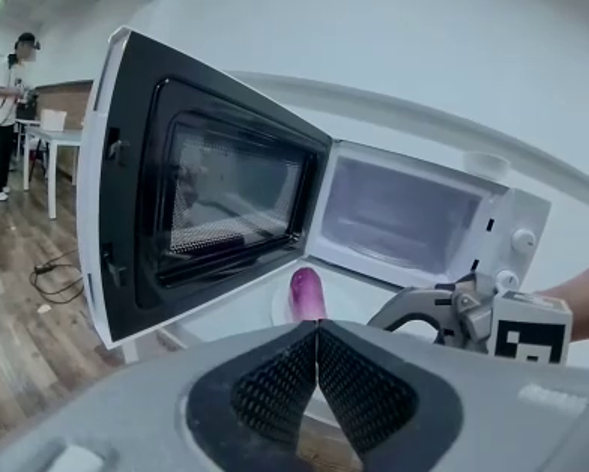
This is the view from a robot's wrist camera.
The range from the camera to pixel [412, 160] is 354 mm.
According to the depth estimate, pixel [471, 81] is 950 mm from the camera.
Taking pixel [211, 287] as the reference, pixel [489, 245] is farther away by 65 mm.
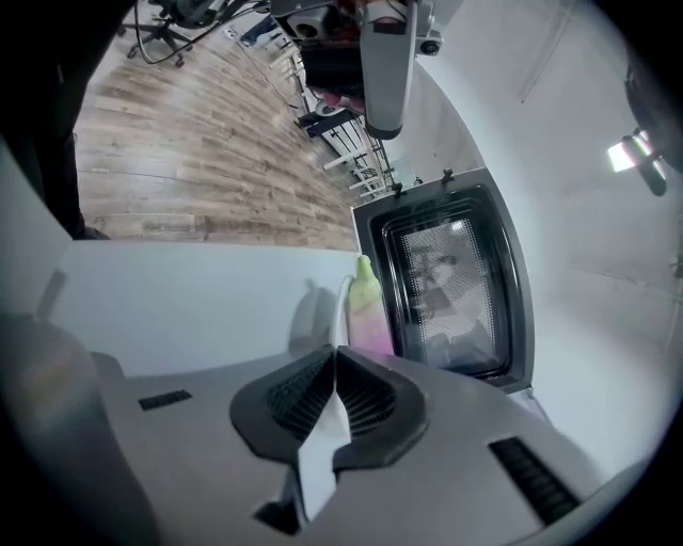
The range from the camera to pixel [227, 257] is 82 mm.
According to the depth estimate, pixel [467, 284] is 198 mm from the camera.
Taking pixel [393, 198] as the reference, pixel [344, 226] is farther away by 2327 mm.
